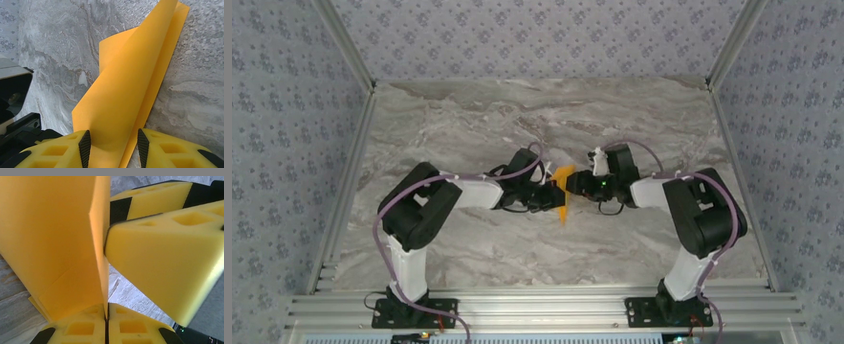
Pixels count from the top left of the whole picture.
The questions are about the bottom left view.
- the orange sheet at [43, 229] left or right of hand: left
